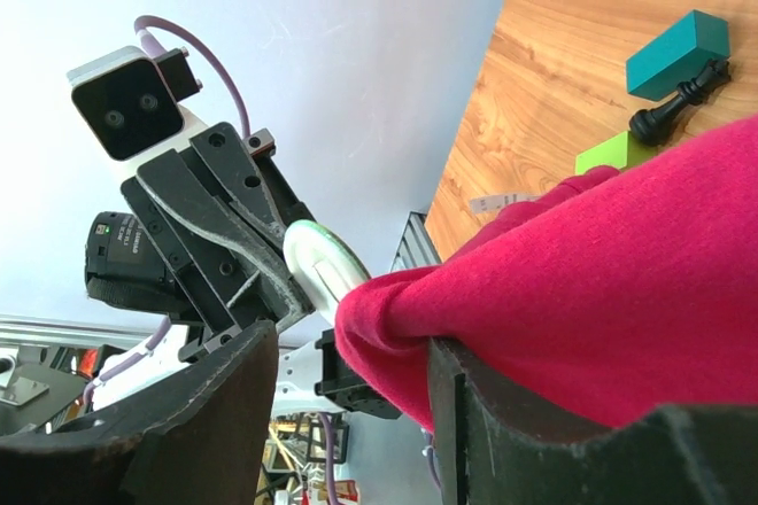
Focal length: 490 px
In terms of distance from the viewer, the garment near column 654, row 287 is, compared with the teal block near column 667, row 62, closer.
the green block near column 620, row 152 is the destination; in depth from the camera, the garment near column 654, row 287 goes farther
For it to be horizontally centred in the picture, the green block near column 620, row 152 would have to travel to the left.
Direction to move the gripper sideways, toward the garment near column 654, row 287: right.
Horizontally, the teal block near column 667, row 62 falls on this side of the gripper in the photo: right
